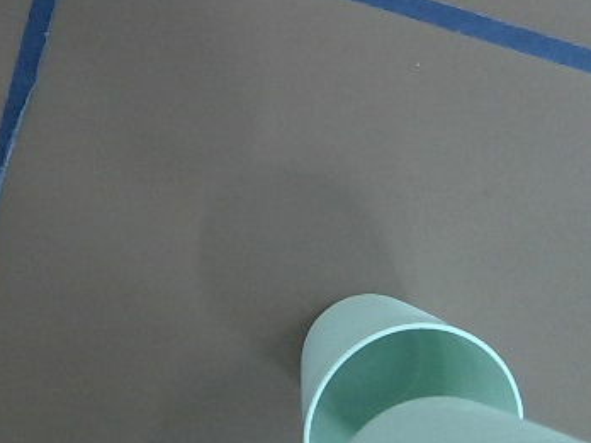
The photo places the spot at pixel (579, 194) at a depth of 35cm.
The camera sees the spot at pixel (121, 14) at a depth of 31cm.
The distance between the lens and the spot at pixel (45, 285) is 33cm.
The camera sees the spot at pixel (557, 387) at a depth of 36cm.
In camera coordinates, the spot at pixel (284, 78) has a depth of 33cm.
